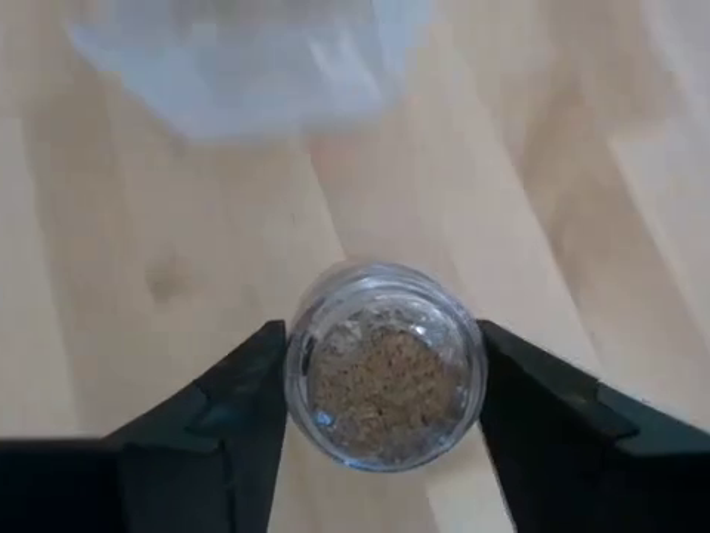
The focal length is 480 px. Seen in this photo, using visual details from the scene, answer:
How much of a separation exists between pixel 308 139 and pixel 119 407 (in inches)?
6.16

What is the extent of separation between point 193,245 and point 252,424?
0.177 m

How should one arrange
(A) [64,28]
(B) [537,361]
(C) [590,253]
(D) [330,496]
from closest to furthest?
(B) [537,361] < (D) [330,496] < (C) [590,253] < (A) [64,28]

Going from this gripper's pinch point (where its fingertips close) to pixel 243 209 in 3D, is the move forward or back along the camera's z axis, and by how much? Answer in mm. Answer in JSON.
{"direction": "forward", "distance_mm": 124}

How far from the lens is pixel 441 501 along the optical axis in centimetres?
20.7

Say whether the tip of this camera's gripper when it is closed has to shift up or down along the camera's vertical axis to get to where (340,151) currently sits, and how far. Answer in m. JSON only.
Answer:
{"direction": "up", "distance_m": 0.076}

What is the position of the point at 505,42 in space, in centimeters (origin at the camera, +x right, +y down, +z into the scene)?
(7.8, -11.7, 25.3)

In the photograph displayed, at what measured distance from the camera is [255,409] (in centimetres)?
7.0

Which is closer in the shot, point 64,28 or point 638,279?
point 638,279

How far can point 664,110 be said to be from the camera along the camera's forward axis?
9.63 inches

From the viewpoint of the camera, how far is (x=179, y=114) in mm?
245

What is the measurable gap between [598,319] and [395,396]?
0.569ft

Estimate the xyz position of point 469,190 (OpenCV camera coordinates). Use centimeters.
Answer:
(5.5, -3.7, 23.6)

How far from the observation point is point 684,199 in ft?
0.771

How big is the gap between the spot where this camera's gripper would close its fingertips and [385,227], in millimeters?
128

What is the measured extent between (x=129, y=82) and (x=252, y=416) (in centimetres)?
24.1

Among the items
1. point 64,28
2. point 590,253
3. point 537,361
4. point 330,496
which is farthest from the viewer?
point 64,28

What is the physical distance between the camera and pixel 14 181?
0.237 metres

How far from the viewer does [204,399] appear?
0.068m

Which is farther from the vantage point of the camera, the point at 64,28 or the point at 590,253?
the point at 64,28

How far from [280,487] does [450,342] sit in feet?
0.509

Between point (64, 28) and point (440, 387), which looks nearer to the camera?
point (440, 387)

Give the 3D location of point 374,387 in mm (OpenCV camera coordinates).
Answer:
(3, 21, 84)

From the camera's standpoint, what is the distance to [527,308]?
224 millimetres

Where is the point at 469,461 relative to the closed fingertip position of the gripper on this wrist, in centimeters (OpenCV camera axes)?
(4.4, 6.6, 10.1)

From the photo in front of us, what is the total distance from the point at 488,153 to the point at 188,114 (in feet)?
0.505

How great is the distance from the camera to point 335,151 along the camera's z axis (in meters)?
0.240
